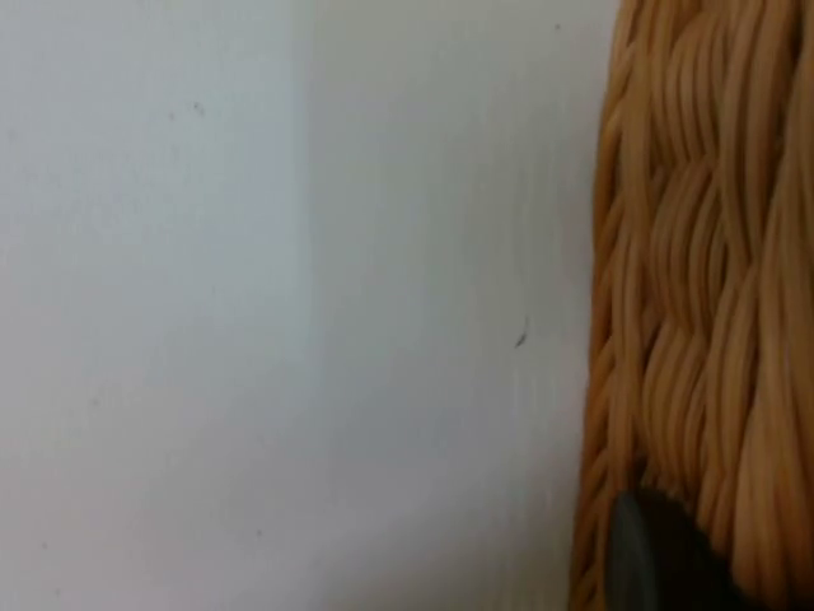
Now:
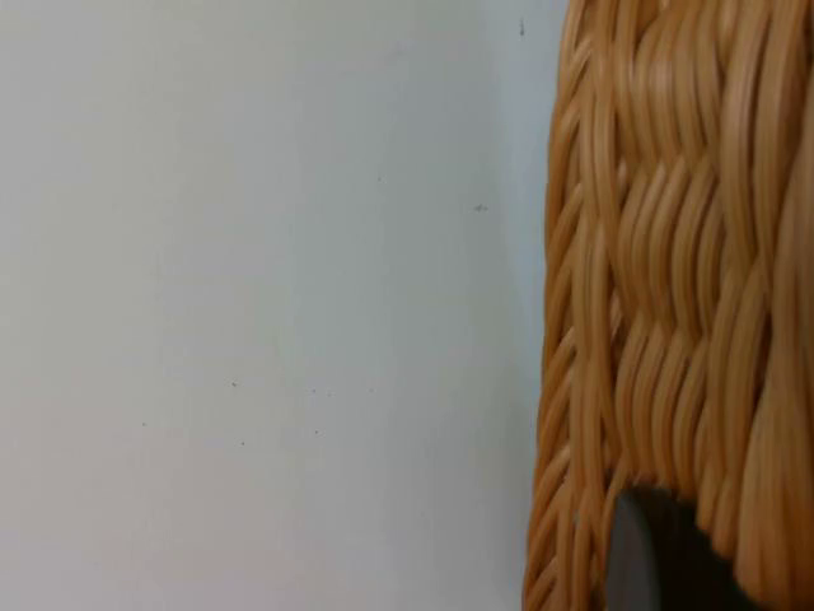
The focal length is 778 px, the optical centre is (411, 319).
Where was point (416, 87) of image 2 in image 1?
out of view
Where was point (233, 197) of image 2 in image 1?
out of view
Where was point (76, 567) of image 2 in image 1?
out of view
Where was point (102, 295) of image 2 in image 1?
out of view
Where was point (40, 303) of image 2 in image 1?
out of view
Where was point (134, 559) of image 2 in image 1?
out of view
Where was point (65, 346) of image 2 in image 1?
out of view
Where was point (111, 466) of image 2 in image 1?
out of view
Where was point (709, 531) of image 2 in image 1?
on the gripper
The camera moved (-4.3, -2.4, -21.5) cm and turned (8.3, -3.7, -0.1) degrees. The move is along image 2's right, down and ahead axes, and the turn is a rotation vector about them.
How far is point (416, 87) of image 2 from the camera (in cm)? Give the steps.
Match in image 1: out of view, so can't triangulate
Depth ≈ 30.0 cm
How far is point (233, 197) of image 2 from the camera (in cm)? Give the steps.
Match in image 1: out of view, so can't triangulate
Depth ≈ 26.6 cm
